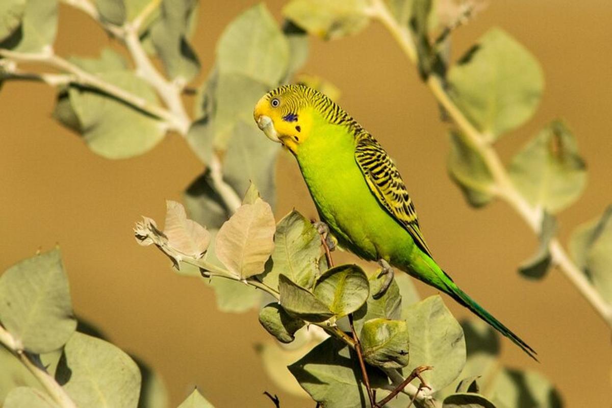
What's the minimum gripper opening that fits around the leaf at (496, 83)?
Probably around 4.7 cm.
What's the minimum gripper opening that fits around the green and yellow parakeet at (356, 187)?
Probably around 4.4 cm.
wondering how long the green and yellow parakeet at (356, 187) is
Maybe 18.1 cm.
